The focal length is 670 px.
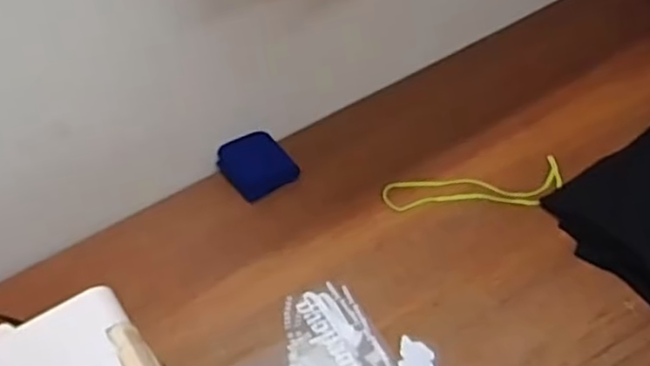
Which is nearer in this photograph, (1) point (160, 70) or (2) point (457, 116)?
(1) point (160, 70)

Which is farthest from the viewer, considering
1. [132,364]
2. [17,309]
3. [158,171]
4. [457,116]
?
[457,116]

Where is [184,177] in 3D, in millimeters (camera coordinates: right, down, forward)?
(-250, -10, 1195)

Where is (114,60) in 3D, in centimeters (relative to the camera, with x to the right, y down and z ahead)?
(-33.1, -19.3, 105.7)

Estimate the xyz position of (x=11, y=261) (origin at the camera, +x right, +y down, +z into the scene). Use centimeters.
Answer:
(-50.7, 12.8, 108.8)

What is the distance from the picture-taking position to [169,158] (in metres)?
1.170

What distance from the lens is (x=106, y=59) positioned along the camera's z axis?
41.34 inches

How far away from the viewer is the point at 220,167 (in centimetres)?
120.5

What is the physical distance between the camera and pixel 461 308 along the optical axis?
1.006 meters

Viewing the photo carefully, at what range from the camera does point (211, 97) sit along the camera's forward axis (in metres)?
1.173

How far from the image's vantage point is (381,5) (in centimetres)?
126.2

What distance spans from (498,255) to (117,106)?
657mm

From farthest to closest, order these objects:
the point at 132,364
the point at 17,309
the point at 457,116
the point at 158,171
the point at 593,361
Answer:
1. the point at 457,116
2. the point at 158,171
3. the point at 17,309
4. the point at 593,361
5. the point at 132,364

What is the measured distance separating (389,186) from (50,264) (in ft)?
1.914

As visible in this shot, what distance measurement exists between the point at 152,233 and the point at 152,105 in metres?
0.219

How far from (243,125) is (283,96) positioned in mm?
92

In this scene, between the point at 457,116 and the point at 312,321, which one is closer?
the point at 312,321

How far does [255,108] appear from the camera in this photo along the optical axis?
1222 mm

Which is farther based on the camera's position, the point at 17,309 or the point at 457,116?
the point at 457,116

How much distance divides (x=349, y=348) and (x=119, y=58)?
1.874ft

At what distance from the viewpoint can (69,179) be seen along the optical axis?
1.089 meters

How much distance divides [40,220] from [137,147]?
19.3 cm

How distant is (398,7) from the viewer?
1.290 metres
